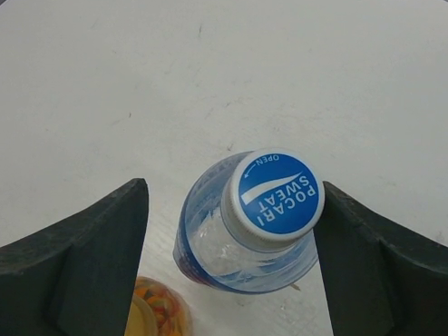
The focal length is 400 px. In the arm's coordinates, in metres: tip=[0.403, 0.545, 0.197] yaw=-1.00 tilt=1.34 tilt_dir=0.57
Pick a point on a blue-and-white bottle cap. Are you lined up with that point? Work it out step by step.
Blue-and-white bottle cap: at (275, 196)
Where the gripper would land, going straight down: (228, 186)
Offset right in the image ≈ 0.013 m
Offset up in the image ≈ -0.013 m
Image right, in the arm's axes = (cos(yaw), sin(yaw)) = (cos(-1.00), sin(-1.00)) = (0.540, -0.841)
Image up, in the arm's axes = (-sin(yaw), cos(yaw)) = (0.841, 0.540)
Move = offset right × image right + offset up × image up = 0.013 × (0.540, -0.841) + (-0.013) × (0.841, 0.540) = (-0.004, -0.018) m
New position = tip + move = (0.403, 0.545) + (-0.004, -0.018) = (0.399, 0.527) m
Length of the move = √((-0.004)² + (-0.018)²) = 0.018 m
Lined up (within 0.02 m)? 0.018 < 0.02, so yes
